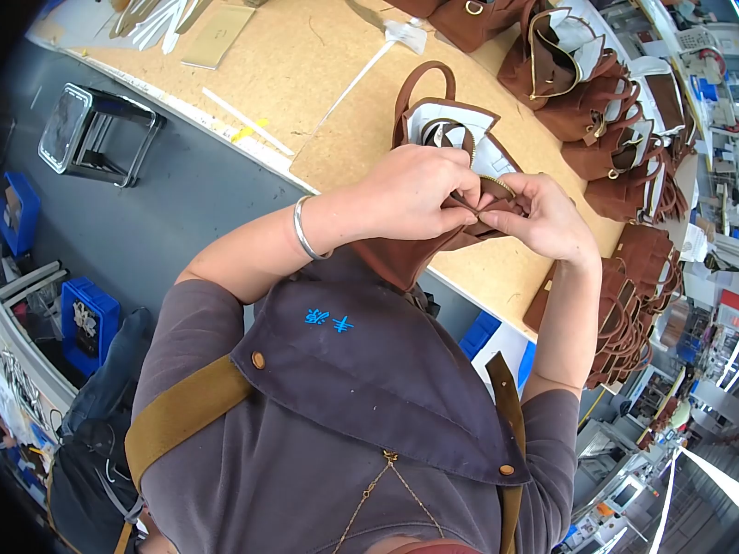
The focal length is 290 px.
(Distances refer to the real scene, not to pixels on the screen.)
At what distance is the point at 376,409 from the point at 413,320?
113 millimetres

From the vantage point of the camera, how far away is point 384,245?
356mm

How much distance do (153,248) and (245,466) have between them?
4.254 ft

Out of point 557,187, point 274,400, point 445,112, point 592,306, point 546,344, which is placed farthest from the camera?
point 445,112

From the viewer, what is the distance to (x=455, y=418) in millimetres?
201

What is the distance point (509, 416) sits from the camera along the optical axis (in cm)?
24.2

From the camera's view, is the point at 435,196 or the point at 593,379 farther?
the point at 593,379

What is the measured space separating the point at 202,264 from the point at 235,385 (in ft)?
0.45

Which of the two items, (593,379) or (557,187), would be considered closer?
(557,187)

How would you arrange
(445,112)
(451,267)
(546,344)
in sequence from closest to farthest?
(546,344), (445,112), (451,267)

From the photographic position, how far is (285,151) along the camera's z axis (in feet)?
1.45

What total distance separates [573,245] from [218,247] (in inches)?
12.55

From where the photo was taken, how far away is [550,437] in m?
0.21

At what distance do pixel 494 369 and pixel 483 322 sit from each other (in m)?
1.23

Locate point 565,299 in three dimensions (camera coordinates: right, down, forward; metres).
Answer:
(0.194, 0.023, 0.236)

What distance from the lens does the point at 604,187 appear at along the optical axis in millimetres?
530

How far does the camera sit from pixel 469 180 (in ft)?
0.72

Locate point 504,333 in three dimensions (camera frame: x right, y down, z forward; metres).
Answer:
(0.654, 0.279, 1.266)

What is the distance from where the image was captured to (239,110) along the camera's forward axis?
40.2 centimetres

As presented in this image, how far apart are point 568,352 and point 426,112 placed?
330 millimetres

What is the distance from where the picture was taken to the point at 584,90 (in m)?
0.38

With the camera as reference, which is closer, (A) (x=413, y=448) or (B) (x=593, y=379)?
(A) (x=413, y=448)

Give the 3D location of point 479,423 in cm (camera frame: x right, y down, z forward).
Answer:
(9.2, 12.7, 20.9)
